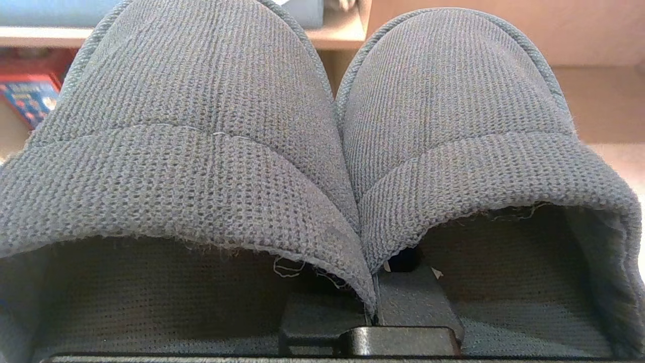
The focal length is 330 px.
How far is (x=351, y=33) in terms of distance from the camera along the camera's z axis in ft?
1.73

